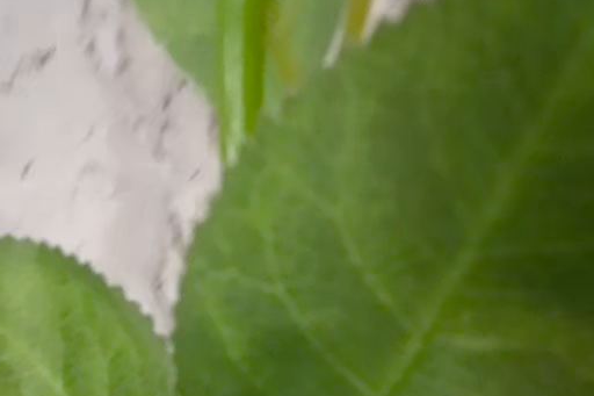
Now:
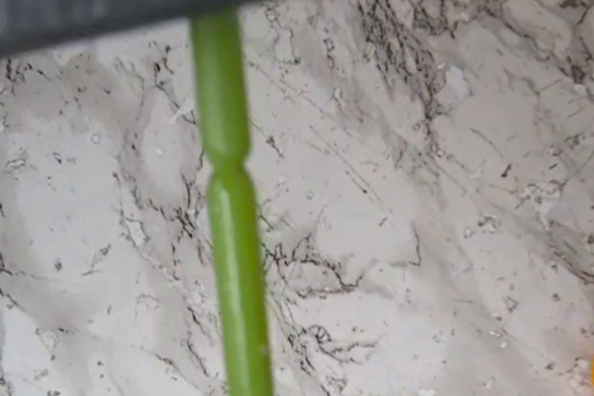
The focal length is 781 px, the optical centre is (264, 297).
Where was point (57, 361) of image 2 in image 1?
out of view
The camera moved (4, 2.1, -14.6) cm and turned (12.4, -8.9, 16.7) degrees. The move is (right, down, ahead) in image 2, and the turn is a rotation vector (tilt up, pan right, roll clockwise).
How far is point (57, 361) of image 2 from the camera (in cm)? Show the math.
Match in image 1: out of view, so can't triangulate
Estimated depth: about 33.9 cm
